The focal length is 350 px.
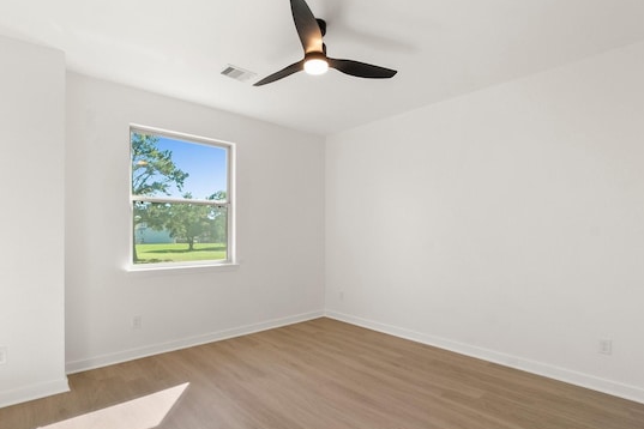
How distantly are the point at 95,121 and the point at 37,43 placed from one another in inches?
28.6

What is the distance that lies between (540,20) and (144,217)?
147 inches

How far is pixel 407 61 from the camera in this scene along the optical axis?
2980mm

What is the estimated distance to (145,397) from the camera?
2.61m

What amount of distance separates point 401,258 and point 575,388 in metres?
2.00

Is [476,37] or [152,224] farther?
[152,224]

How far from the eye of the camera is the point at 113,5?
2222 mm

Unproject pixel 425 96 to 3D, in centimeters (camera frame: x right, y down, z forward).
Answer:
(108, -124, 376)

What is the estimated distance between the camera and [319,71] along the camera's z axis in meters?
2.38

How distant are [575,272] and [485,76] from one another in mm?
1882

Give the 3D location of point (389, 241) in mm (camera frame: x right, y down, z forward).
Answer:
(834, 342, 4397)

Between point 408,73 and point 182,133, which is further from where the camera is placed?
point 182,133

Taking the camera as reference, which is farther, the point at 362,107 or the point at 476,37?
the point at 362,107

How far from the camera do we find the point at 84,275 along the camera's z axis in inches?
124

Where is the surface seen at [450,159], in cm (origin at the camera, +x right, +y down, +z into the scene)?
(138, -59, 385)

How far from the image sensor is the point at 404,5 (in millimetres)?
2253

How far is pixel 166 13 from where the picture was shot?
2309 millimetres

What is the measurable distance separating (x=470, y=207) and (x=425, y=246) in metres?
0.67

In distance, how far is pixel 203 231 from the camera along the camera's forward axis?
406cm

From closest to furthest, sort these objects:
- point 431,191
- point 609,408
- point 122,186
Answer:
1. point 609,408
2. point 122,186
3. point 431,191

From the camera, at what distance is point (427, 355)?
11.7 feet

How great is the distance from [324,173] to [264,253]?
5.13ft

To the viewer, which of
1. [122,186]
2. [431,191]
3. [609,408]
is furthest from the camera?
[431,191]
